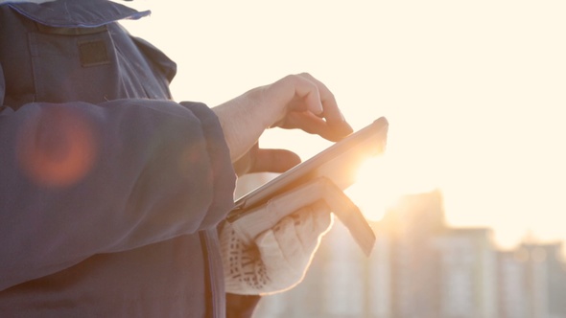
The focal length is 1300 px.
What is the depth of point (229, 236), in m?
1.633
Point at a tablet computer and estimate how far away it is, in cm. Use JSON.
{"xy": [321, 167], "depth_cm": 151.2}
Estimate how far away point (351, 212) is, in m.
1.497
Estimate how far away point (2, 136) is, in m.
1.249
